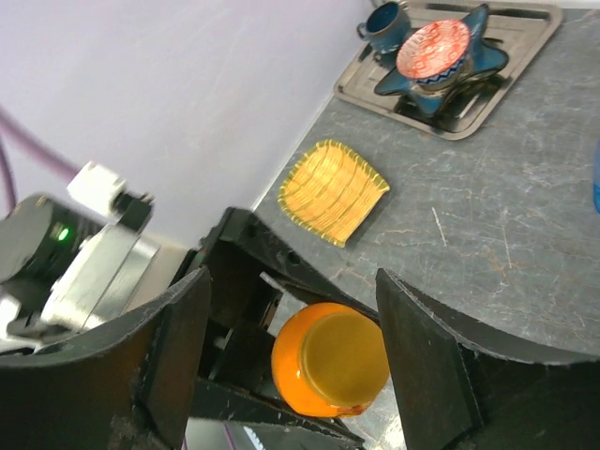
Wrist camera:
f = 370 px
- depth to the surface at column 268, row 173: 33.4 inches
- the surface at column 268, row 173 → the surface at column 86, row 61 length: 16.0 inches
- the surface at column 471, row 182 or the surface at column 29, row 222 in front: The surface at column 29, row 222
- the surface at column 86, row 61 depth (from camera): 22.6 inches
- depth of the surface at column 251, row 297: 9.1 inches
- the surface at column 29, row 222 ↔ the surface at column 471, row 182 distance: 21.0 inches
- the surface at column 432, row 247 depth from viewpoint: 21.1 inches
